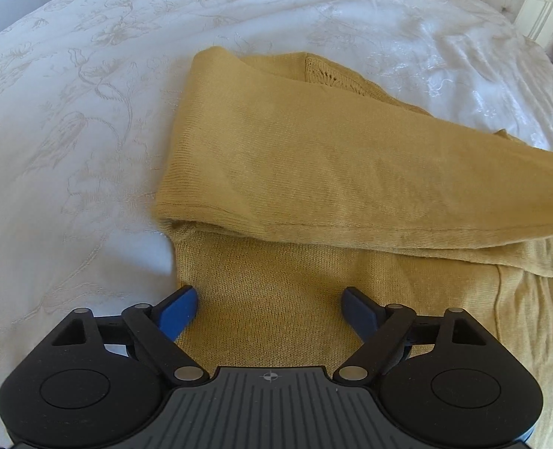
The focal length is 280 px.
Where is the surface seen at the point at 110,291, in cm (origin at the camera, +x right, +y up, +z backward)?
(-8.3, -3.3, -11.9)

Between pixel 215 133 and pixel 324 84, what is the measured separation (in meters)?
0.104

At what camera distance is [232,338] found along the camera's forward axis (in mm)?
122

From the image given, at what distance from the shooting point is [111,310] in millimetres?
115

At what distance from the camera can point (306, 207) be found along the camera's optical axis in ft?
0.502

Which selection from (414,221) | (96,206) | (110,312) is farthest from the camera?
(414,221)

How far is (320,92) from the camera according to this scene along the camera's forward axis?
19.4cm

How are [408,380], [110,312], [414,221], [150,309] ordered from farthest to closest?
[414,221], [110,312], [150,309], [408,380]

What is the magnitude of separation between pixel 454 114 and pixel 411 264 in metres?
0.189

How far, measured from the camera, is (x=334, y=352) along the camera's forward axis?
0.406ft

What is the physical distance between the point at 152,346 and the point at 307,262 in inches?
3.61

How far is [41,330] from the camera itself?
0.336ft

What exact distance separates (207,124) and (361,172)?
100 millimetres

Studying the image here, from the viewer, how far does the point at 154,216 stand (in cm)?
13.7

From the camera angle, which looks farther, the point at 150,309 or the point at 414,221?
the point at 414,221

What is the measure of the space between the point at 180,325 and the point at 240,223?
5.8 centimetres

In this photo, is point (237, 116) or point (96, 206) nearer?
point (96, 206)

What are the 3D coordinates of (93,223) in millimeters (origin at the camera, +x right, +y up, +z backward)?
(-102, 1, -131)

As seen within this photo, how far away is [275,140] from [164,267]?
100 mm

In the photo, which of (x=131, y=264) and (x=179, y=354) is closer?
(x=179, y=354)

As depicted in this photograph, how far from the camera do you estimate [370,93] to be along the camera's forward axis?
0.675ft

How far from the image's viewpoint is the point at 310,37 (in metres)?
0.239

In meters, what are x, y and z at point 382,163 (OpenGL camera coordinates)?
(0.071, 0.040, -0.173)
